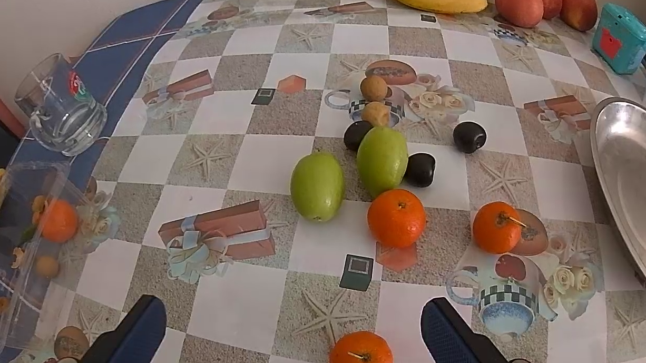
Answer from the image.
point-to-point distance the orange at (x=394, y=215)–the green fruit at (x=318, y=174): 6 cm
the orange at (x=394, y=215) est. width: 4 cm
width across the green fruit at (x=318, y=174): 4 cm
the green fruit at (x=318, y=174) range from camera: 22 cm
